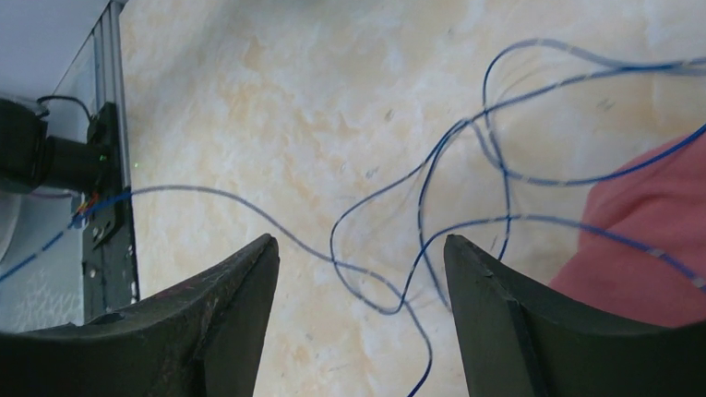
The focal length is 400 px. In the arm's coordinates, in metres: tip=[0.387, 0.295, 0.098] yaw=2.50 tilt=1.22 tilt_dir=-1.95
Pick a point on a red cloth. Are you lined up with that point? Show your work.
Red cloth: at (685, 206)
Spot straight below the gripper: (453, 259)
Offset right in the image ≈ 0.100 m
Offset up in the image ≈ 0.007 m
Image right, in the arm's axes = (cos(yaw), sin(yaw)) = (cos(2.50), sin(2.50)) = (-0.801, 0.598)
Image up, in the arm's axes = (-sin(yaw), cos(yaw)) = (-0.598, -0.801)
Move = offset right × image right + offset up × image up = 0.100 × (-0.801, 0.598) + 0.007 × (-0.598, -0.801) = (-0.084, 0.054) m
New position = tip + move = (0.387, 0.295) + (-0.084, 0.054) = (0.303, 0.349) m
Length of the move = √((-0.084)² + 0.054²) = 0.100 m
Lined up (within 0.02 m)? 0.100 ≥ 0.02, so no
